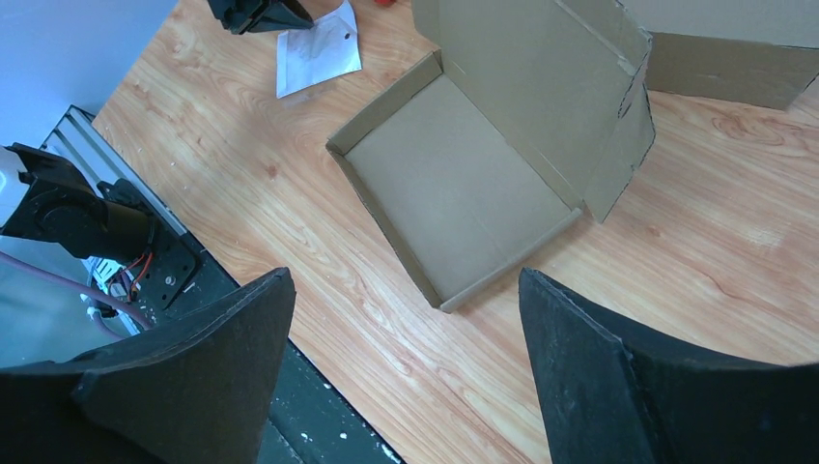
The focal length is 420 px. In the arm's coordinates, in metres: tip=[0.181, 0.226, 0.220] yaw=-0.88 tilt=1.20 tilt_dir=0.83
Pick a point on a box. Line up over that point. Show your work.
Box: at (501, 140)
Going straight down, the gripper lands at: (489, 323)
Offset right in the image ≈ 0.021 m
Offset up in the image ≈ 0.159 m
Image right, in the arm's axes = (cos(yaw), sin(yaw)) = (cos(-0.88), sin(-0.88)) = (0.637, -0.771)
Image up, in the arm's axes = (-sin(yaw), cos(yaw)) = (0.771, 0.637)
Move = offset right · image right + offset up · image up = 0.021 · (0.637, -0.771) + 0.159 · (0.771, 0.637) = (0.136, 0.085) m
Goal = tip + move = (0.181, 0.226) + (0.136, 0.085) = (0.317, 0.311) m
Length of the move = √(0.136² + 0.085²) = 0.160 m
Lined up before moving (within 0.02 m)? 0.160 ≥ 0.02, so no
